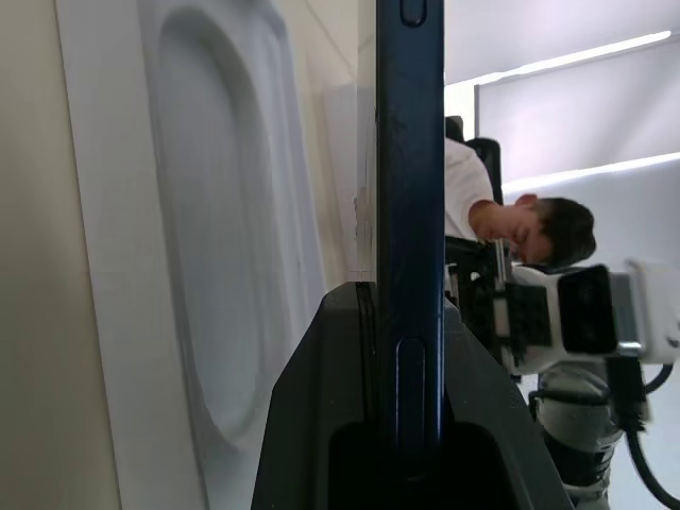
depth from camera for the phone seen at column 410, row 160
0.059 meters
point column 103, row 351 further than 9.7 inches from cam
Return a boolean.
False
